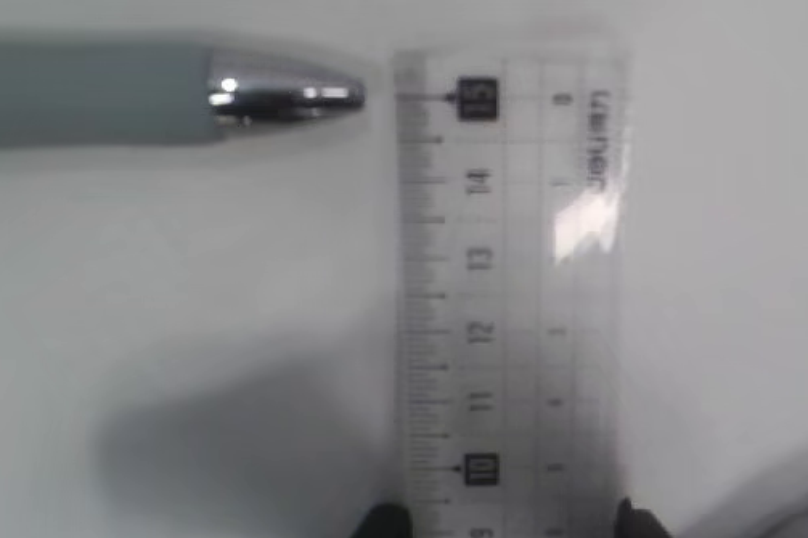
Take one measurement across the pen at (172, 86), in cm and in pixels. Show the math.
Real size ≈ 1.1 cm
Edge pixels: (172, 42), (173, 143)
Size in the image = √((173 - 172)² + (143 - 42)²) = 101 px
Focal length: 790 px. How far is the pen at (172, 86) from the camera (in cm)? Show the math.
Depth = focal length · real size / size in the image = 790 · 1.1 / 101 = 8.6 cm
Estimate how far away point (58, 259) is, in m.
0.098
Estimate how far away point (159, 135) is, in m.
0.089
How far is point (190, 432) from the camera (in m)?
0.108
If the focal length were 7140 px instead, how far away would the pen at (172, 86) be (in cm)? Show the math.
Depth = focal length · real size / size in the image = 7140 · 1.1 / 101 = 77.8 cm
